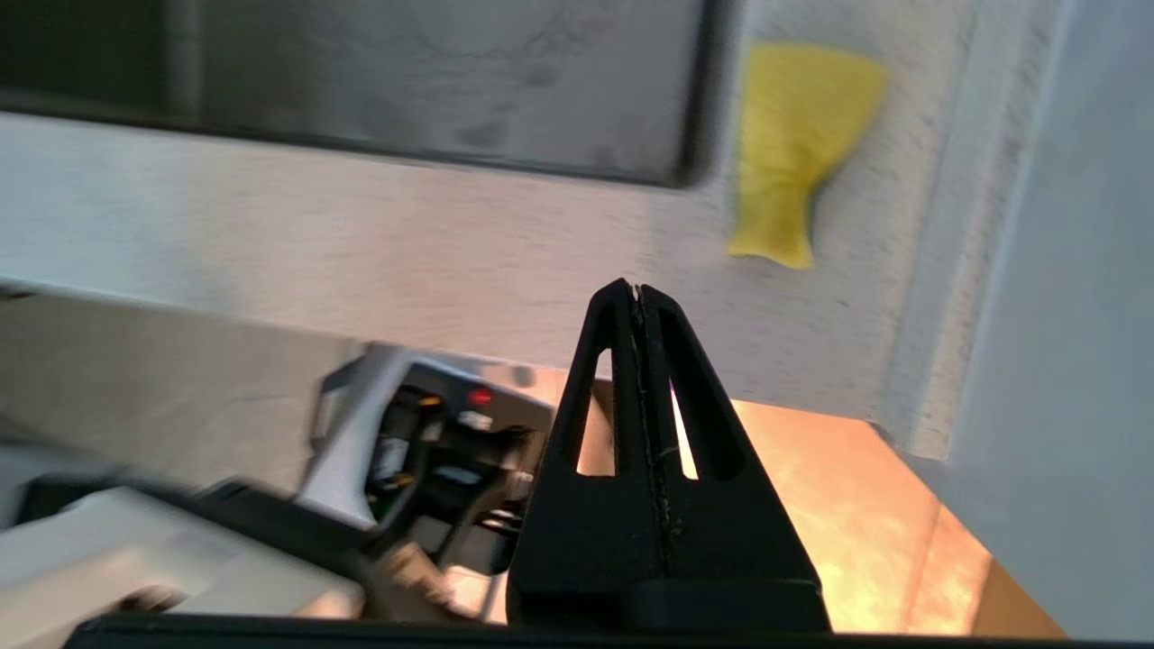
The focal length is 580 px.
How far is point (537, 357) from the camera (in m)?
0.315
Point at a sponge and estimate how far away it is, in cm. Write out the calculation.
Pixel: (798, 153)
Endpoints: (773, 260), (821, 45)
Apparent span = √((821 - 773)² + (260 - 45)²) = 220 px
True span ≈ 10.4 cm
Distance = focal length × true span / apparent span = 580 × 10.4 / 220 = 27.4 cm
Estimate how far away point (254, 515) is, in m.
0.467
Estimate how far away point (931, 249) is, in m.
0.270
